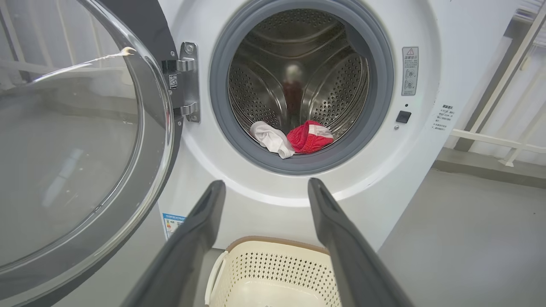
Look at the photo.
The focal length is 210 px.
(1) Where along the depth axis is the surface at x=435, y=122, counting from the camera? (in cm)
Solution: 36.4 cm
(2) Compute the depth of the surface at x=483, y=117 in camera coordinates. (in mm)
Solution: 1194 mm
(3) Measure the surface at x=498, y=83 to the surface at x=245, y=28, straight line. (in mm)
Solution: 1543 mm
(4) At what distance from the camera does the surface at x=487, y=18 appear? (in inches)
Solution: 10.7 in
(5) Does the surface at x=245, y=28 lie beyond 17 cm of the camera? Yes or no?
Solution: yes
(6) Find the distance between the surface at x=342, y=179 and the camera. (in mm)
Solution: 461 mm
